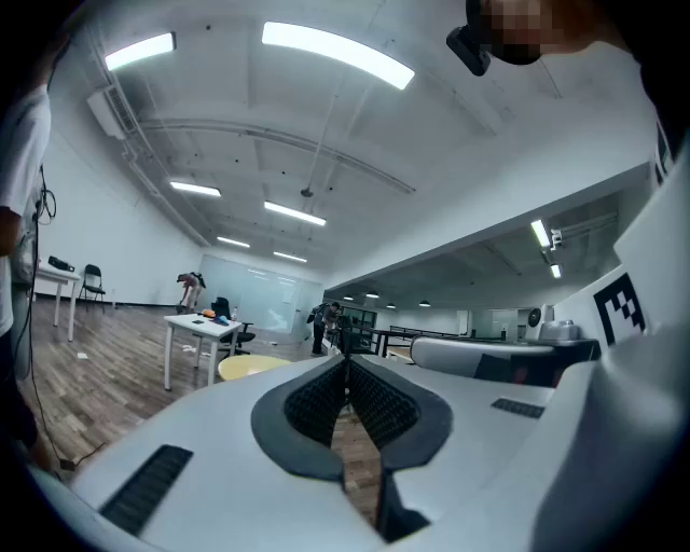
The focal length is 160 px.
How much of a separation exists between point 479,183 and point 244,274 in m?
7.411

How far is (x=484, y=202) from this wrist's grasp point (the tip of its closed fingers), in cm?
208.7

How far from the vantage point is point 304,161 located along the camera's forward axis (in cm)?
264.0

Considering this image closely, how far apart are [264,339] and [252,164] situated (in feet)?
14.979

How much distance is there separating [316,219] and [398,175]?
1.689 m

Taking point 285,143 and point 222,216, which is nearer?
point 285,143

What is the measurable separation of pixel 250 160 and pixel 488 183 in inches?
156.20

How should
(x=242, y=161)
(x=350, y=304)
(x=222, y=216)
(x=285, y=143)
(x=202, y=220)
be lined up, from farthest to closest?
(x=350, y=304) → (x=222, y=216) → (x=202, y=220) → (x=242, y=161) → (x=285, y=143)

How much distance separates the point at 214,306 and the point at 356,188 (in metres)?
3.567

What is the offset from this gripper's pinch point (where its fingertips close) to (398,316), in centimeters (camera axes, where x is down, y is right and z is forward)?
(210.5, 269.8, 813.2)

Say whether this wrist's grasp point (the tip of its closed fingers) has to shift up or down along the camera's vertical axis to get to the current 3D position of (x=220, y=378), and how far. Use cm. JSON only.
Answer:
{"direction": "down", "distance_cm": 130.7}

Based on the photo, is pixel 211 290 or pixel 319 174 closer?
pixel 319 174

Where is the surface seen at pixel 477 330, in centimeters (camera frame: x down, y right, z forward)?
(275.1, 649.9, 667.1)

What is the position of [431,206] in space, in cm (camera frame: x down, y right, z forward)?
(-101.8, 124.7, 214.0)

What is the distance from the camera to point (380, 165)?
7.626 ft

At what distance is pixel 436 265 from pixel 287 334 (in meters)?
6.098

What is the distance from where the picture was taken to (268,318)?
19.799 feet

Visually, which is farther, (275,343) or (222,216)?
(222,216)

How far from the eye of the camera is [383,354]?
2.689m

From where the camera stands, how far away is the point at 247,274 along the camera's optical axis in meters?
6.087

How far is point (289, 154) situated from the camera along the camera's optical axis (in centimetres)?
250.2

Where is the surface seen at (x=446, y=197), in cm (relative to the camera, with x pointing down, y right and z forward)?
(-104.7, 134.3, 187.6)

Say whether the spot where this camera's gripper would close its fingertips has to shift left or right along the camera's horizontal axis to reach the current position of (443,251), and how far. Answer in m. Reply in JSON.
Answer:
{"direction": "right", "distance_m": 1.282}

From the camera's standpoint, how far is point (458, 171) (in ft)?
5.588

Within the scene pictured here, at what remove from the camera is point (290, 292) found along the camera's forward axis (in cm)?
661.3

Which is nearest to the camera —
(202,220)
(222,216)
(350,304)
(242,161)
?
(242,161)

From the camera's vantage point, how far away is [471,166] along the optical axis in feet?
4.938
